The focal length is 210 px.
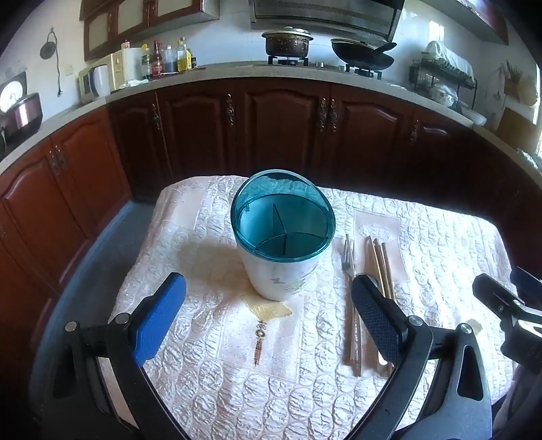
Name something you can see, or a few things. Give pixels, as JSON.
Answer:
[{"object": "utensil holder", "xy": [283, 234]}]

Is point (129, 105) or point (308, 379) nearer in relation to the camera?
point (308, 379)

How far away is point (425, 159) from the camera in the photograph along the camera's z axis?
784mm

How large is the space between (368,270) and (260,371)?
23.2 centimetres

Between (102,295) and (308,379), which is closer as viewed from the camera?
(308,379)

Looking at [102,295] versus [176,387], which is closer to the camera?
[176,387]

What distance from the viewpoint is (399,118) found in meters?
0.70

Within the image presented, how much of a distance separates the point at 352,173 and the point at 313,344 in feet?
2.86

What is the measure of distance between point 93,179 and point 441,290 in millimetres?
1445

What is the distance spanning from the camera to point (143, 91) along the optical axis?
0.74 metres

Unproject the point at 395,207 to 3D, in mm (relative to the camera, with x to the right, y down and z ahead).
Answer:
(257, -28, 365)

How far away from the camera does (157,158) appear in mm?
1011

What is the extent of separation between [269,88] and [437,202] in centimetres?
107.7

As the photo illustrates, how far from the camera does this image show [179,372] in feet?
0.62

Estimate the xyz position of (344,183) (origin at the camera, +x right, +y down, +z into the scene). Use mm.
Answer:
(373, -188, 972)

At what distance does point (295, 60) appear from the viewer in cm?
85.0

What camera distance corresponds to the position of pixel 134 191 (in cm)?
119.0

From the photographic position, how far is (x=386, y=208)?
1.200 feet
